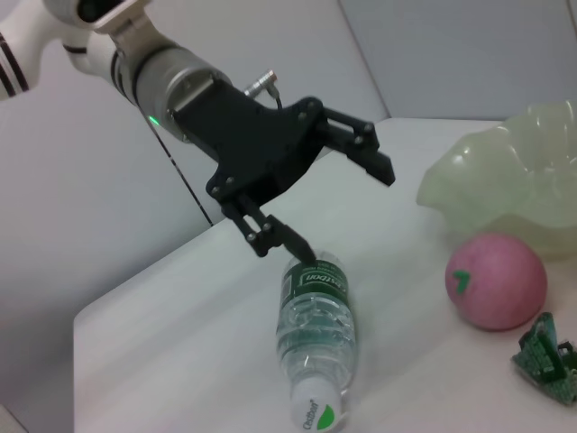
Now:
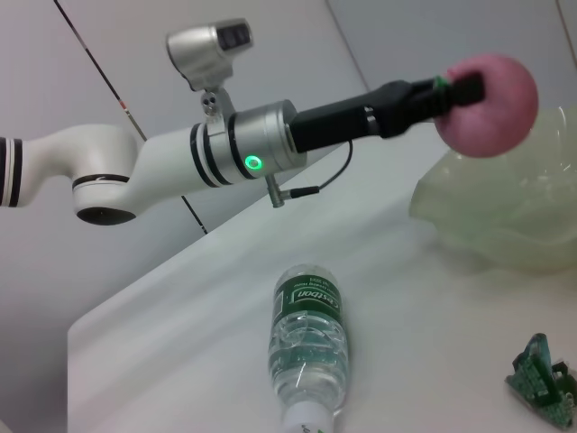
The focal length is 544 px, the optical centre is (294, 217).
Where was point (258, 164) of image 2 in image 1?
moved
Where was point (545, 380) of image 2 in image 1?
[551, 356]
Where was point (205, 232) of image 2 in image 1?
[211, 223]
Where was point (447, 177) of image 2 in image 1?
[455, 167]
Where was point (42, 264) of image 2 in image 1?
[51, 253]
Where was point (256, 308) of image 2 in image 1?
[263, 295]
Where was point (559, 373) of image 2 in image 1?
[565, 350]
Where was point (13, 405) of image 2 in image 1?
[19, 392]
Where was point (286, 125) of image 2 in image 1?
moved
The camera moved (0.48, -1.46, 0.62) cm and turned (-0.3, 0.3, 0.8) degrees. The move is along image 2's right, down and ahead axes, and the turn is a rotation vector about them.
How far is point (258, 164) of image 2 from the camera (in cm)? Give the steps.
Match in image 1: it moved, so can't triangulate
Depth by eye ≈ 44.1 cm
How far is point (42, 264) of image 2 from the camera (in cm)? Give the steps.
Match in image 1: (51, 253)
Lens distortion: small
Corrected for the turn = (51, 253) rotated by (0.3, -0.3, -0.8) degrees = (48, 254)
Disparity in y = 254 - 264 = -10 px
Pixels from centre = 254 - 217 = 37 px
Depth = (focal length * move down - pixels from centre * move ahead) / disparity = (544 * (-1.46) - 37 * 0.62) / (-10) = (-794.24 - 22.94) / (-10) = -817.18 / (-10) = 81.7 cm
